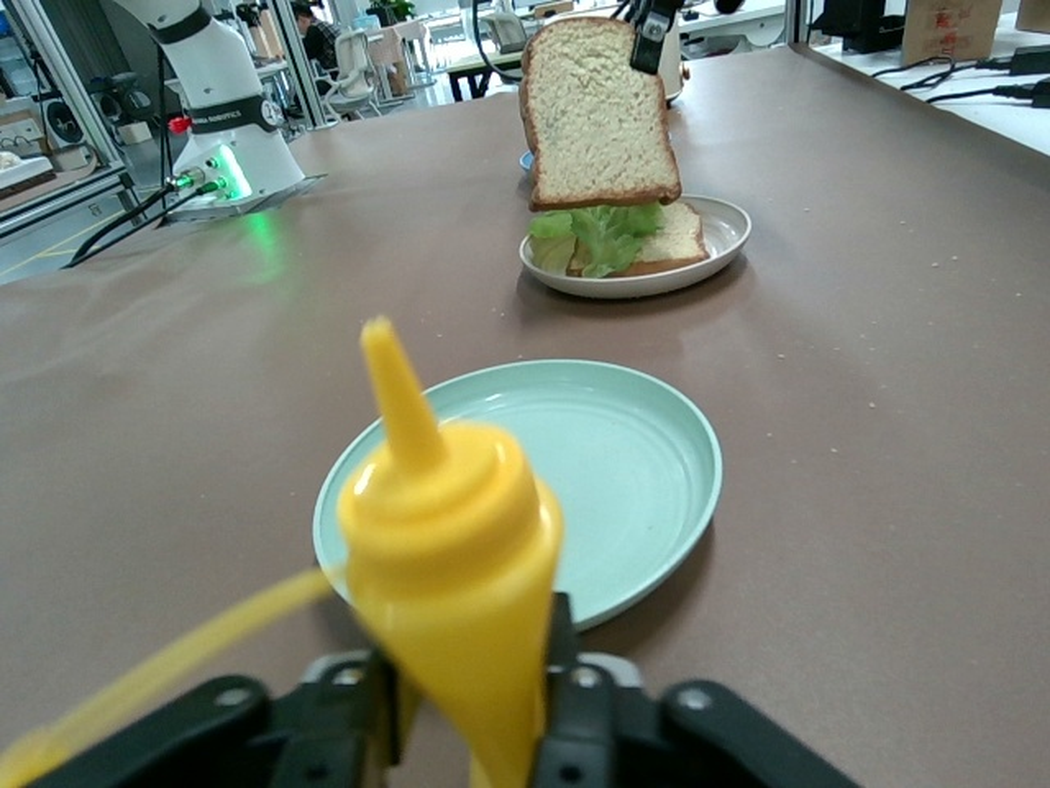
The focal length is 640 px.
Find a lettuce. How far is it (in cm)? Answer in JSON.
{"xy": [611, 233], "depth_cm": 52.8}
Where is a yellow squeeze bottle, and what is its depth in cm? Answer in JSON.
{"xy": [450, 524], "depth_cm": 9.5}
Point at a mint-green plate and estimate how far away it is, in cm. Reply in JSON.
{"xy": [629, 458], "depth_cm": 33.2}
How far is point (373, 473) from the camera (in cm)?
10.1
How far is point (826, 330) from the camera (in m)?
0.417
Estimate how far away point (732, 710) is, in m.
0.105
